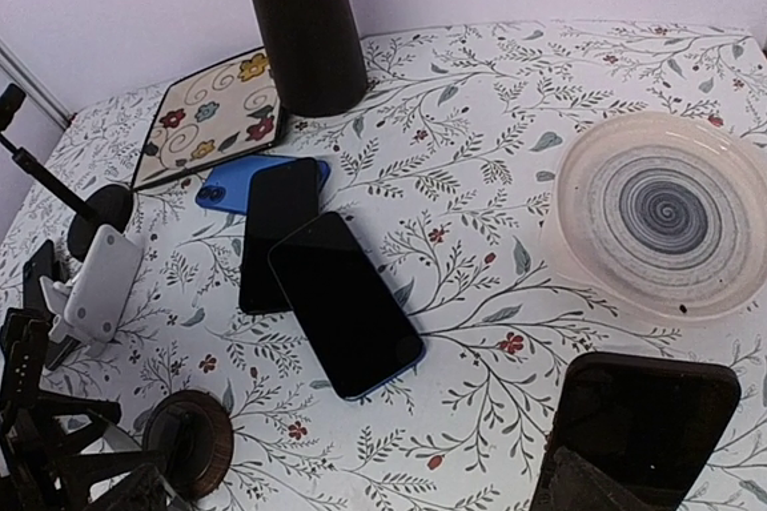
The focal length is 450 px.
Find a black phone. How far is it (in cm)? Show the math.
Location: (365, 341)
Edge pixels: (303, 332), (381, 281)
Span in the image = sqrt((381 - 303)^2 + (332 - 281)^2) = 93 px
Physical span ≈ 6.9 cm
Depth = focal length * physical span / span in the image = 450 * 6.9 / 93 = 33.4 cm
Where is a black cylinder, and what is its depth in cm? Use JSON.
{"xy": [305, 16], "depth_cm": 35.9}
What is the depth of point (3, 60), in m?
0.629
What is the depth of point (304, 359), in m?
0.338
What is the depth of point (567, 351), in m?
0.274
